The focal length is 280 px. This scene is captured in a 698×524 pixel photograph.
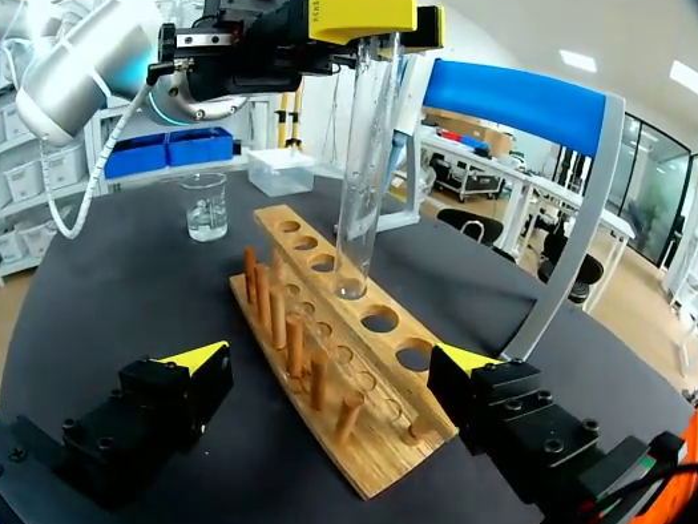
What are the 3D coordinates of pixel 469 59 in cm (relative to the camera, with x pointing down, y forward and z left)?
(-292.4, 303.8, -183.9)

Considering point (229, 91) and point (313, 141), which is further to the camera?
point (313, 141)

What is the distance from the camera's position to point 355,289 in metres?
0.17

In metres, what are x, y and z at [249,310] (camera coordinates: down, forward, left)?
(0.045, 0.243, 0.091)

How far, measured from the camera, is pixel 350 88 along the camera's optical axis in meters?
2.37

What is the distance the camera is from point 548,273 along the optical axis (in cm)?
105.0

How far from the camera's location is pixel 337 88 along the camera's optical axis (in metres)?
2.25

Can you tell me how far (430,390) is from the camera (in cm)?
11.3

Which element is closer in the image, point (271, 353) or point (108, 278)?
point (271, 353)

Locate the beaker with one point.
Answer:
(206, 208)

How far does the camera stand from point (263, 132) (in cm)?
199.8

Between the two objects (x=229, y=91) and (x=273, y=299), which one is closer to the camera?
(x=229, y=91)

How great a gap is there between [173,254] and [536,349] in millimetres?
457

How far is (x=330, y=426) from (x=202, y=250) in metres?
0.28

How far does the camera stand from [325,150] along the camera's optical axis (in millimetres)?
2588

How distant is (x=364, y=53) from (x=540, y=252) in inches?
119.16

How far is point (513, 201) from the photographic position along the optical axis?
1548 mm

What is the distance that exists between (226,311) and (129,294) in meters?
0.12

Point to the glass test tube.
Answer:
[367, 136]
